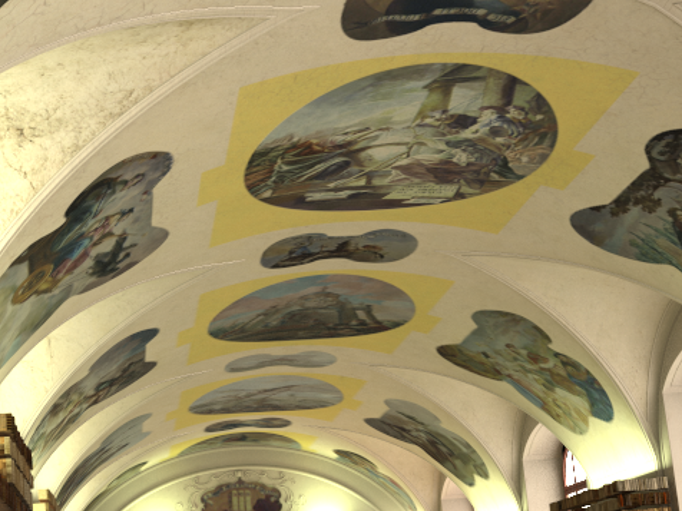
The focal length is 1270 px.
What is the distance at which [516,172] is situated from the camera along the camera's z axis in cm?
1679

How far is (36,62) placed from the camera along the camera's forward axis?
37.2 ft

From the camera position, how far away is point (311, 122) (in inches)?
582

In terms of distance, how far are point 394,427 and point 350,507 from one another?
7097mm

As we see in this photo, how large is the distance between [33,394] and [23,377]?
35 centimetres

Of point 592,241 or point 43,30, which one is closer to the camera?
point 43,30

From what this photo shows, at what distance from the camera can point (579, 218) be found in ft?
58.1

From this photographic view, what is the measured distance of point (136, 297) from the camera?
19425 millimetres

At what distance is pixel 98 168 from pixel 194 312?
8.63 metres

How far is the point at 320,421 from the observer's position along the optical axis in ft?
112

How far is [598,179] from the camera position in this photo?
16510 millimetres

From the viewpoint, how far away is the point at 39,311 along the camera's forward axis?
1566 centimetres

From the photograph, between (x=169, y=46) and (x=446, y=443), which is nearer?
(x=169, y=46)

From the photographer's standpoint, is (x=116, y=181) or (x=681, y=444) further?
(x=681, y=444)

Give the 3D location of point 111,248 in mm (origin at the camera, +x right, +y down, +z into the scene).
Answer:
(-2877, -96, 15802)

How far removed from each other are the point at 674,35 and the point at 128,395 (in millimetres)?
15177

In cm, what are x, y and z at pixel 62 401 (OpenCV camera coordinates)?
(-472, 247, 2115)

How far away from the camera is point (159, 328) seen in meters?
21.4

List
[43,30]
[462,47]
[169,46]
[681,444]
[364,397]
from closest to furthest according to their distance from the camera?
[43,30] < [169,46] < [462,47] < [681,444] < [364,397]

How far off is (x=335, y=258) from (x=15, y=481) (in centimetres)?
656

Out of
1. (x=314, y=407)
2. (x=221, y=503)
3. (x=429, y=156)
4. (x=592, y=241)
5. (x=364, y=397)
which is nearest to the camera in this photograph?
(x=429, y=156)

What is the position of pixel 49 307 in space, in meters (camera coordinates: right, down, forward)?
(-3.70, 0.64, 15.92)

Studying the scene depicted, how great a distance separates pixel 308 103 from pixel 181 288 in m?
6.18
